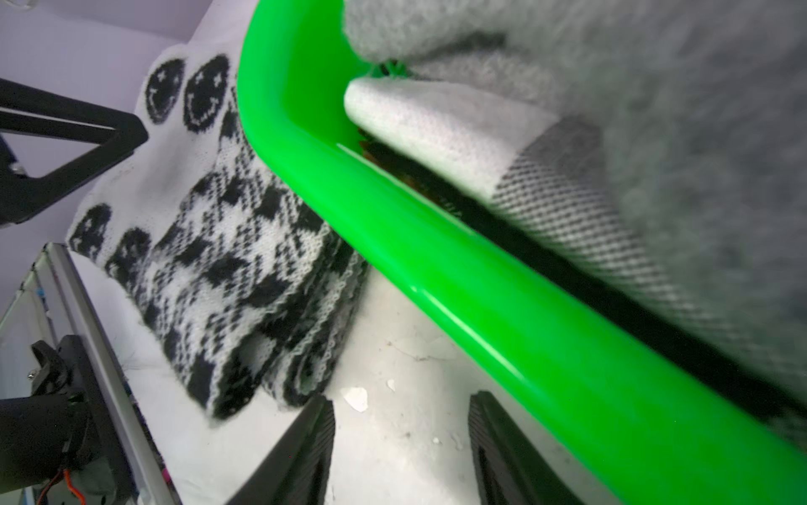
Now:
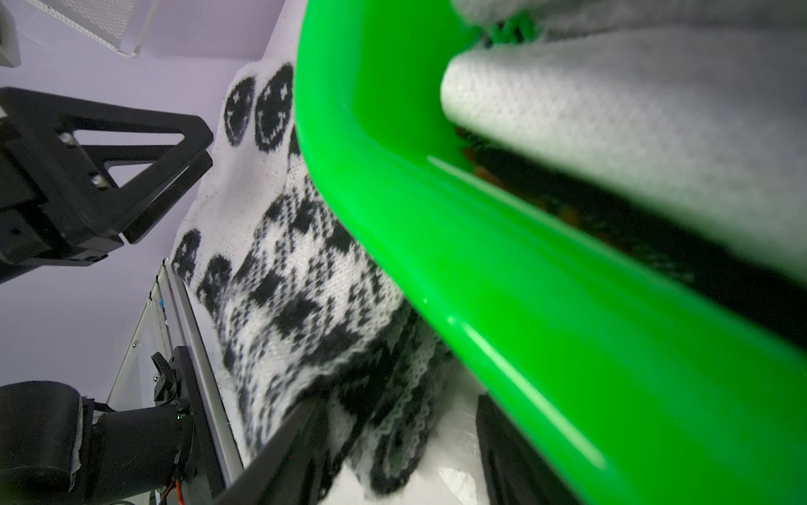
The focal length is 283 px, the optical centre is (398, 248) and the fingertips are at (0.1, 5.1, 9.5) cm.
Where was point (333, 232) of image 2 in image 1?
[261, 203]
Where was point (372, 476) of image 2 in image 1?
[285, 388]
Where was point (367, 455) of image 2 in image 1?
[282, 372]
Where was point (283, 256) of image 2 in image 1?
[212, 225]
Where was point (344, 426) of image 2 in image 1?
[265, 349]
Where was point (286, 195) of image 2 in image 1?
[215, 173]
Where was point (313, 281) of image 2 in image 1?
[241, 243]
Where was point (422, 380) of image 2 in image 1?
[329, 316]
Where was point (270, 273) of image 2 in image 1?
[197, 239]
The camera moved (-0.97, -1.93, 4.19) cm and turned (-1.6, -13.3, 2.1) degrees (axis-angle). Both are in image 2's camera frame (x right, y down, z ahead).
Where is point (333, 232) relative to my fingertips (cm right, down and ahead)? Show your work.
Same point in image 1: (261, 203)
Lens distortion: small, but non-square pixels can throw off triangulation
Depth ≈ 13.4 cm
Right of the camera = (x - centre x) * depth / focal length = (333 - 398) * 13.4 / 283 = -3.1 cm
Down from the camera = (y - centre y) * depth / focal length = (232 - 248) * 13.4 / 283 = -0.8 cm
From the fingertips = (right, down, depth) - fingertips = (-3.1, -0.8, 13.4) - (0.1, 5.1, 9.5) = (-3.2, -5.9, 3.9) cm
Between the fingers? no
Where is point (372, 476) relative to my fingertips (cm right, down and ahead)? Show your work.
Same point in image 1: (285, 388)
Lens distortion: small
Without the rotation = (285, 388) rotated by (1.6, 13.3, -2.1) degrees = (361, 373)
Parallax in y = 373 - 476 = -103 px
Pixels from centre = 373 - 248 = 125 px
Depth = (focal length * move down - pixels from centre * move ahead) / parallax = (283 * (-1.93) - 125 * 4.19) / (-103) = (-546.19 - 523.75) / (-103) = -1069.94 / (-103) = 10.4 cm
Right of the camera ≈ -1.0 cm
Down from the camera ≈ 7.8 cm
From the fingertips = (right, down, depth) - fingertips = (-1.0, 7.8, 10.4) - (0.1, 5.1, 9.5) = (-1.1, 2.7, 0.9) cm
Between the fingers? no
